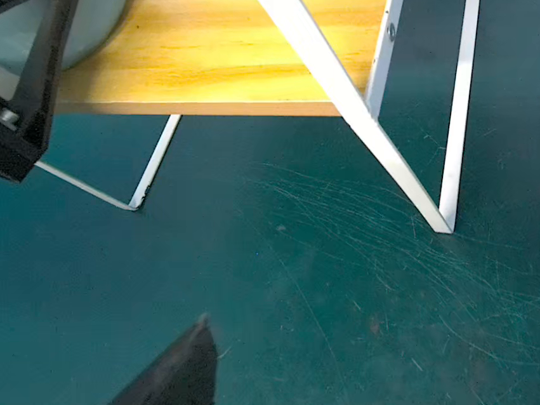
Prompt: Camera-to-point at (185, 164) range in centimeters? A rough figure will do.
Response: 44 cm

Prompt: Find the real distance, not the image one, between the point at (356, 213) and the point at (480, 167). [centimeters] A rough figure will do.
Response: 10 cm

Prompt: How far from the camera would you say the point at (480, 167) is in centimeters? A rough figure will do.
Response: 29 cm

